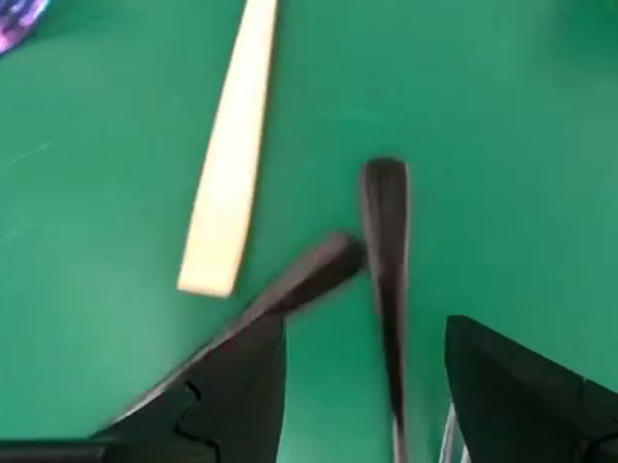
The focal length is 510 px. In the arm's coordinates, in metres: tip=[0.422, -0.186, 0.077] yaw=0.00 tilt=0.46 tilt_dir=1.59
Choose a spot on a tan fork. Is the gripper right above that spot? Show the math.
Tan fork: pixel (231, 141)
Spot straight below the gripper: (351, 326)
Gap right in the image ≈ -0.041 m
Gap up in the image ≈ 0.063 m
Image right, in the arm's axes = (cos(yaw), sin(yaw)) = (cos(0.00), sin(0.00)) = (1.000, 0.000)
Image up, in the arm's axes = (-sin(yaw), cos(yaw)) = (0.000, 1.000)
Move = gap right × image right + gap up × image up = -0.041 × (1.000, 0.000) + 0.063 × (0.000, 1.000) = (-0.041, 0.063) m
Goal = tip + move = (0.422, -0.186) + (-0.041, 0.063) = (0.381, -0.123) m
Distance to move = √((-0.041)² + 0.063²) = 0.075 m
Lined up (within 0.02 m)? 0.075 ≥ 0.02, so no
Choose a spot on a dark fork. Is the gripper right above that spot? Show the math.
Dark fork: pixel (386, 277)
Spot straight below the gripper: (351, 326)
Gap right in the image ≈ 0.012 m
Gap up in the image ≈ 0.017 m
Image right, in the arm's axes = (cos(yaw), sin(yaw)) = (cos(0.00), sin(0.00)) = (1.000, 0.000)
Image up, in the arm's axes = (-sin(yaw), cos(yaw)) = (0.000, 1.000)
Move = gap right × image right + gap up × image up = 0.012 × (1.000, 0.000) + 0.017 × (0.000, 1.000) = (0.012, 0.017) m
Goal = tip + move = (0.422, -0.186) + (0.012, 0.017) = (0.434, -0.169) m
Distance to move = √(0.012² + 0.017²) = 0.021 m
Lined up (within 0.02 m)? 0.021 ≥ 0.02, so no
